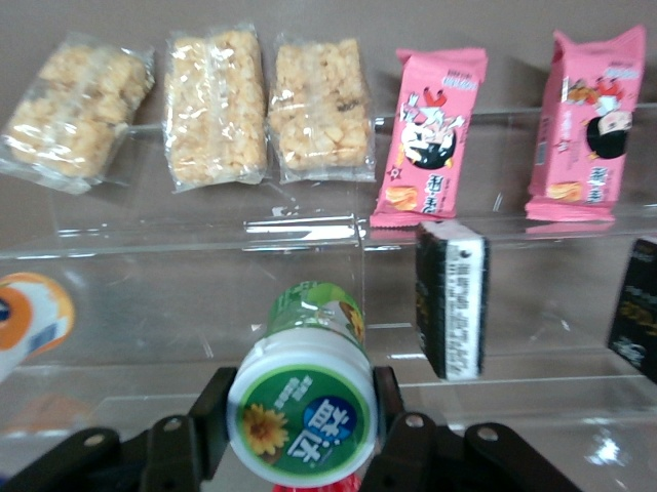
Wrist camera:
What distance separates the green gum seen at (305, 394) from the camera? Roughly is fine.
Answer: 134 mm
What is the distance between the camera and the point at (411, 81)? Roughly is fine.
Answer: 246 mm
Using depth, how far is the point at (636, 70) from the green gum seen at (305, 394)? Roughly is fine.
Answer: 275 mm
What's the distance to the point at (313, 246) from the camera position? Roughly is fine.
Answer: 318 mm
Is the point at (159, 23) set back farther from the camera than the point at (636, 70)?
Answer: Yes
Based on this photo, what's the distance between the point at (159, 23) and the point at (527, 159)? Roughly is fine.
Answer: 305 mm
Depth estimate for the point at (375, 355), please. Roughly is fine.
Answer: 340 mm
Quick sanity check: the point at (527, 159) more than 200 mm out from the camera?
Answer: Yes
